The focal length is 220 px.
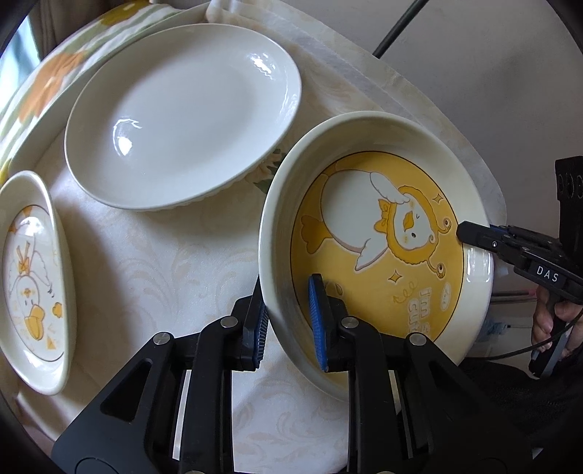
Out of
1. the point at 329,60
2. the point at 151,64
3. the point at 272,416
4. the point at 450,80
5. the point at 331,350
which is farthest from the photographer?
the point at 450,80

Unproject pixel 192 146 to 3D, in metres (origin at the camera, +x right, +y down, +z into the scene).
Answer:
(-0.075, -0.057, 0.150)

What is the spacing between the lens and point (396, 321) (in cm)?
13.1

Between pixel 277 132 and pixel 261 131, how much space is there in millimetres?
16

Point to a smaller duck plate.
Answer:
[33,284]

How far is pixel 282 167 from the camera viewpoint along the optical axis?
4.65 inches

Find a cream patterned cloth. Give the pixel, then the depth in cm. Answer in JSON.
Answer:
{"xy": [164, 274], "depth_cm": 12.8}

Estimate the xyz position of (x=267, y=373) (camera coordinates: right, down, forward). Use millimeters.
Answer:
(-17, 103, 129)

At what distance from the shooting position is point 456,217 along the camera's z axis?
16.7 cm

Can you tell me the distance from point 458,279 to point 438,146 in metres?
0.116

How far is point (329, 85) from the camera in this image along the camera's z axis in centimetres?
18.6

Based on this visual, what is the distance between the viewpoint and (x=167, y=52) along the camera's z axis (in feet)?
0.487

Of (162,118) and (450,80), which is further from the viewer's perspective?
(450,80)

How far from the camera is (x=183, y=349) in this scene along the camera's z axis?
0.224 feet

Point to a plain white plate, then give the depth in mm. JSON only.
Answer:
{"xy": [182, 117], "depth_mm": 152}

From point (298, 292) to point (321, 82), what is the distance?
0.611 feet

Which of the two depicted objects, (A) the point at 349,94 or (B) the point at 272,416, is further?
(A) the point at 349,94

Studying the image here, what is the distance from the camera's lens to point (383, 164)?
0.527 feet

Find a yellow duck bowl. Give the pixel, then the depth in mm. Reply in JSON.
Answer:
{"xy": [379, 252], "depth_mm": 144}

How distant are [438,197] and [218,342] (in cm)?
19.6

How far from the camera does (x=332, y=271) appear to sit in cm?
13.3
